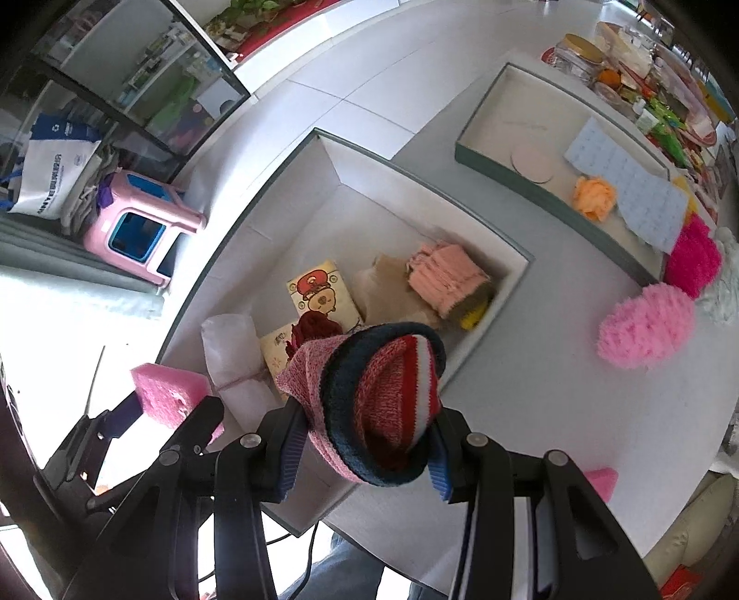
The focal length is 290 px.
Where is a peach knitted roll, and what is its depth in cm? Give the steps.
Location: (446, 279)
Edge pixels: (426, 303), (472, 259)
Span in the image = √((472 − 426)² + (303 − 259)²) = 64 px
Actual span ≈ 5.5 cm
Distance = focal length × actual span ÷ span in the image = 290 × 5.5 ÷ 64 = 24.9 cm
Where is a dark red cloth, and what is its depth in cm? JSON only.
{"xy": [317, 327], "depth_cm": 24.4}
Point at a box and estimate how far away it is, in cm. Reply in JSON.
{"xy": [351, 184], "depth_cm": 29.1}
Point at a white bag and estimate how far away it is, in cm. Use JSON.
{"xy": [231, 351], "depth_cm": 24.9}
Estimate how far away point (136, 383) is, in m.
0.15
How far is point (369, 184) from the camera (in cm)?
25.9
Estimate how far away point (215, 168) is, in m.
1.04
